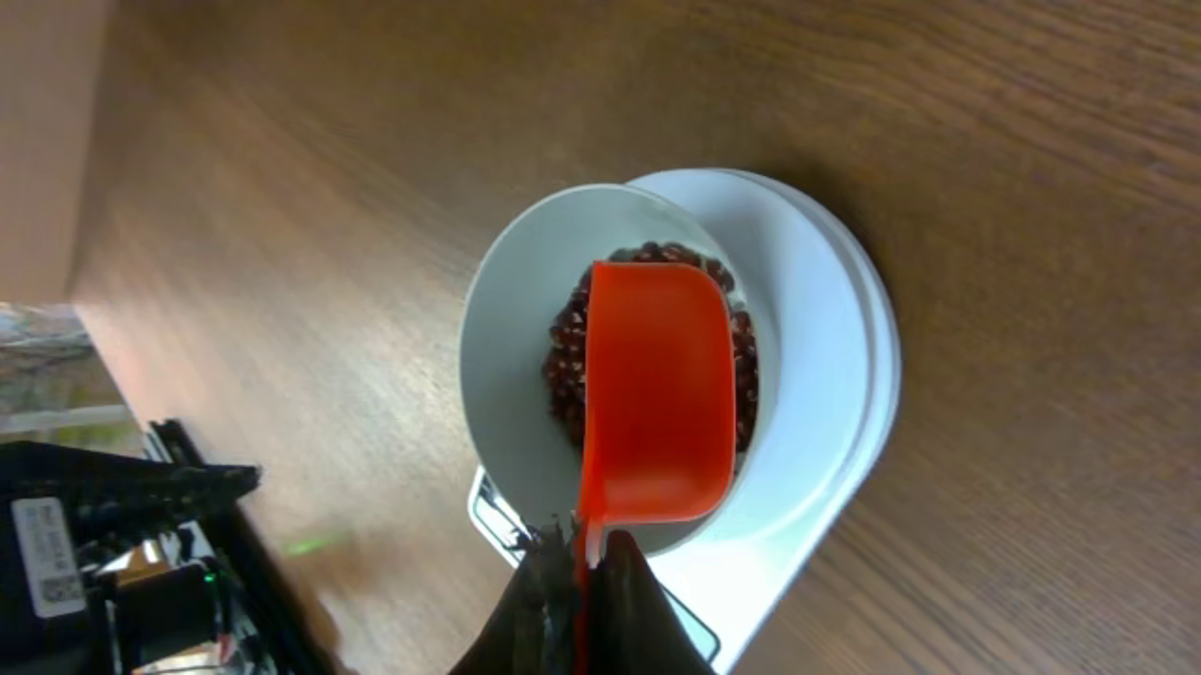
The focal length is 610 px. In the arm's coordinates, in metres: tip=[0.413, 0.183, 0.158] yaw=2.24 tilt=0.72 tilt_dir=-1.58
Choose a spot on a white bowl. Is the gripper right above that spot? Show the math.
White bowl: at (590, 222)
Going straight down, the gripper lands at: (814, 442)
Error right in the image: about -0.070 m
Error up in the image: about 0.074 m
Image right, in the arm's axes = (cos(yaw), sin(yaw)) = (cos(2.24), sin(2.24)) = (-0.620, 0.784)
Image up, in the arm's axes = (-sin(yaw), cos(yaw)) = (-0.784, -0.620)
Move = error right * image right + error up * image up = -0.070 * (-0.620, 0.784) + 0.074 * (-0.784, -0.620) = (-0.015, -0.101) m
Target = tip + move = (0.413, 0.183) + (-0.015, -0.101) = (0.398, 0.082) m
Length of the move = sqrt((-0.015)^2 + (-0.101)^2) = 0.102 m
Lined up (within 0.02 m)? 0.102 >= 0.02, so no
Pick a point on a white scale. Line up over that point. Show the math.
White scale: at (727, 574)
Going straight down, the gripper lands at: (814, 442)
Error right in the image: about -0.037 m
Error up in the image: about -0.058 m
Image right, in the arm's axes = (cos(yaw), sin(yaw)) = (cos(2.24), sin(2.24)) = (-0.620, 0.784)
Image up, in the arm's axes = (-sin(yaw), cos(yaw)) = (-0.784, -0.620)
Move = error right * image right + error up * image up = -0.037 * (-0.620, 0.784) + (-0.058) * (-0.784, -0.620) = (0.068, 0.007) m
Target = tip + move = (0.413, 0.183) + (0.068, 0.007) = (0.481, 0.190) m
Length of the move = sqrt(0.068^2 + 0.007^2) = 0.068 m
Already lined up (within 0.02 m)? 0.068 >= 0.02, so no
